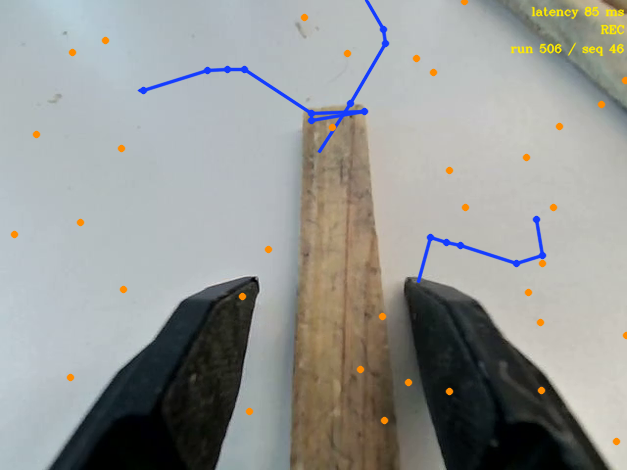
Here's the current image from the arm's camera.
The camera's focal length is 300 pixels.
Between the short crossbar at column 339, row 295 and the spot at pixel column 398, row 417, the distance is 4.2 centimetres.
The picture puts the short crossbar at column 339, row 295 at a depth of 8.9 centimetres.
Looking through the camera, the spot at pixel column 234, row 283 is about 8.4 centimetres away.
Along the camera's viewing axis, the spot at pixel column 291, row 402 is 8.8 centimetres out.
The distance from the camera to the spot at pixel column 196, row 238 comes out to 11.8 centimetres.
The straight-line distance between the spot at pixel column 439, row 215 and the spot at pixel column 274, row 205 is 6.6 centimetres.
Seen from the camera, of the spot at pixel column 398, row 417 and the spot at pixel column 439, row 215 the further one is the spot at pixel column 439, row 215.
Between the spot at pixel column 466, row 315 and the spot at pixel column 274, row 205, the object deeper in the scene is the spot at pixel column 274, row 205.
